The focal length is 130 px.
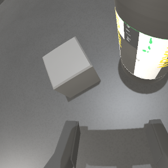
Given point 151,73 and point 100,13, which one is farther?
point 100,13

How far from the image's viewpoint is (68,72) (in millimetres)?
106

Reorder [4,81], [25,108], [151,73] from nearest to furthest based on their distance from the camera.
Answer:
[151,73]
[25,108]
[4,81]

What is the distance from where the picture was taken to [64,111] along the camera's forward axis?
0.139 metres

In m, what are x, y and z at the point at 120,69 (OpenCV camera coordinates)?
(0.038, -0.016, 0.134)

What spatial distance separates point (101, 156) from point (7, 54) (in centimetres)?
21.6

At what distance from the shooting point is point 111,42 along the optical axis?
146 mm

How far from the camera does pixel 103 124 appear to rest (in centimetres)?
12.2

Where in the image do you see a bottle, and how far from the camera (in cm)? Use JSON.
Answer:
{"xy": [155, 26], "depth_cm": 4.7}

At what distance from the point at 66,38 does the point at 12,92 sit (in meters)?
0.108

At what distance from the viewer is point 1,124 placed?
16.3 centimetres

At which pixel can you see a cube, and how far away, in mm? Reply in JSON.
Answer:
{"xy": [70, 68], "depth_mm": 107}

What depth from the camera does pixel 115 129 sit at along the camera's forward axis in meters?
0.117

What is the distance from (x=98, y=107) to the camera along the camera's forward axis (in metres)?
0.129

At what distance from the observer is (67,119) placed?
0.442 feet

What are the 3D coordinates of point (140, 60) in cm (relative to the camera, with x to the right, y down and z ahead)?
(3.8, -1.6, 8.2)

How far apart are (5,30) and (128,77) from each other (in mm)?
267

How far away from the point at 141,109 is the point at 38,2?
0.901 feet

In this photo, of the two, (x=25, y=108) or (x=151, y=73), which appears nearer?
(x=151, y=73)
